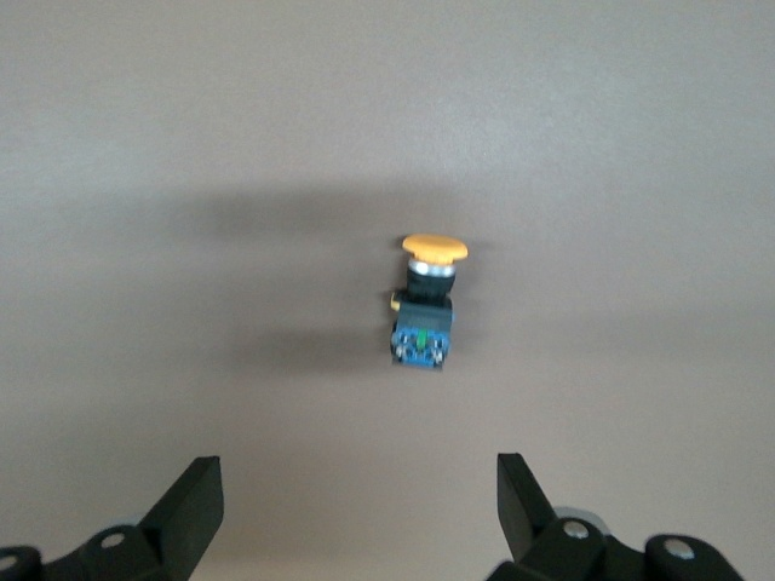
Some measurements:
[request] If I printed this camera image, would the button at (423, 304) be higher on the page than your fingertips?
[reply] yes
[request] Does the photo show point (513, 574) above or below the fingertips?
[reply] below
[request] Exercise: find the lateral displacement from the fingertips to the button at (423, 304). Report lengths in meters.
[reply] right 0.032 m
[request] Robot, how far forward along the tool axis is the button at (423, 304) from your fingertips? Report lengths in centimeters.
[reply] approx. 12.9 cm
